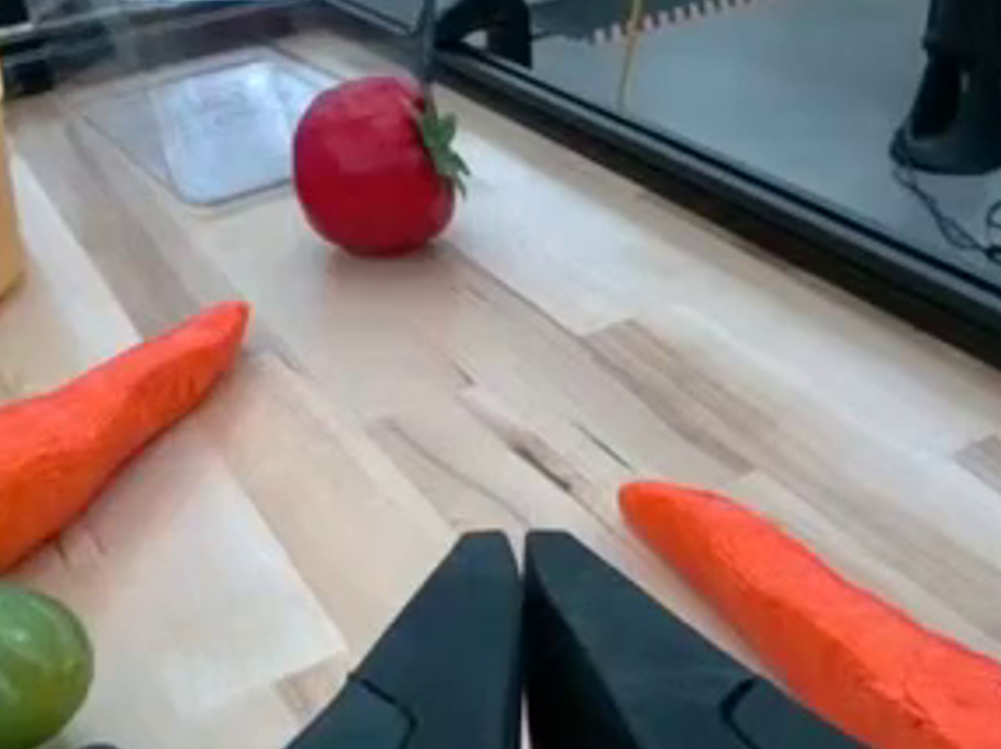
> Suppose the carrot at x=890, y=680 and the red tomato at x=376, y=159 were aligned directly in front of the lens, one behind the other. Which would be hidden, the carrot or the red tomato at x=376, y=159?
The red tomato.
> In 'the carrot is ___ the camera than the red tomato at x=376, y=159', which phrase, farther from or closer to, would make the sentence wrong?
Farther from.
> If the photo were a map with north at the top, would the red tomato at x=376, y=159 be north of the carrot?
Yes.
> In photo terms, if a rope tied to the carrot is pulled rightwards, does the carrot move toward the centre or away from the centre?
Away from the centre.
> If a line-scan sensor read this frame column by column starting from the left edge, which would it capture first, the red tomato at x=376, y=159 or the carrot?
The red tomato.
